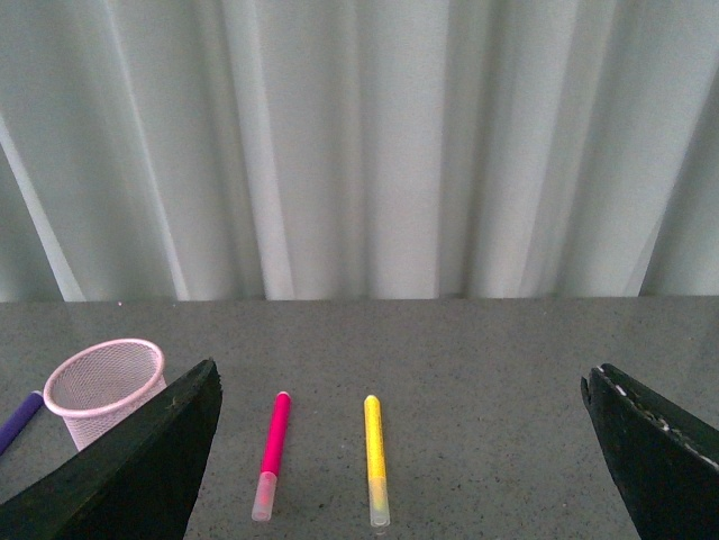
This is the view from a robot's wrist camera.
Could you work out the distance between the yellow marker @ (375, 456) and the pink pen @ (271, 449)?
95 millimeters
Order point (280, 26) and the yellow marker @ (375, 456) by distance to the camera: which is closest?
The yellow marker @ (375, 456)
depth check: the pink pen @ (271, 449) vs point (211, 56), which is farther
Point (211, 56)
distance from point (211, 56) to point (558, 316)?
548 millimeters
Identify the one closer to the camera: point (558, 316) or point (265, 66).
Point (265, 66)
